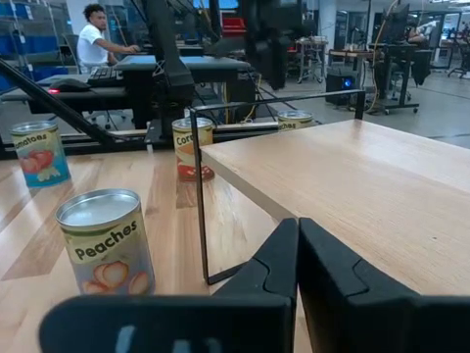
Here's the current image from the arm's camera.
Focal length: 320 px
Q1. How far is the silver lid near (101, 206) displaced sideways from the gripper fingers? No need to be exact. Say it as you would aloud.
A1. Left by sixteen centimetres.

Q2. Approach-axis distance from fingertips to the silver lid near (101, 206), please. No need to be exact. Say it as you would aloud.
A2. Fifteen centimetres.

